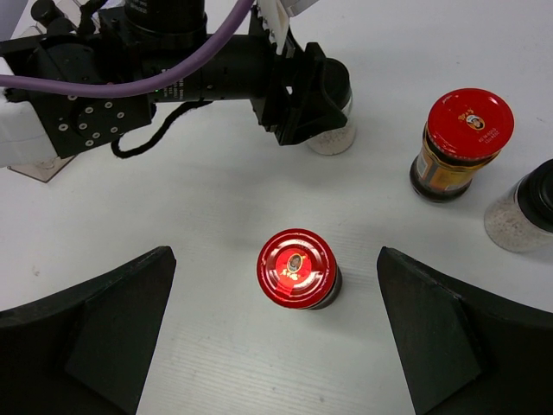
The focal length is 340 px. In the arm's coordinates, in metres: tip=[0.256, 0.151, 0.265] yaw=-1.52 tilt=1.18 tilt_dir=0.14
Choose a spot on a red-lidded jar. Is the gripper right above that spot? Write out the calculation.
Red-lidded jar: pixel (296, 268)
Where the gripper would land: (313, 281)
Error right in the picture ≈ -0.013 m
Error up in the picture ≈ 0.011 m
Picture right, in the arm's axes = (cos(yaw), sin(yaw)) = (cos(-1.52), sin(-1.52)) = (0.051, -0.999)
Picture up, in the arm's axes = (-sin(yaw), cos(yaw)) = (0.999, 0.051)
Move = error right * picture right + error up * picture up = -0.013 * (0.051, -0.999) + 0.011 * (0.999, 0.051) = (0.010, 0.014) m
Target = tip + move = (0.256, 0.151) + (0.010, 0.014) = (0.266, 0.165) m
Distance to move = sqrt(0.010^2 + 0.014^2) = 0.017 m
Lined up (within 0.02 m)? 0.017 < 0.02, so yes
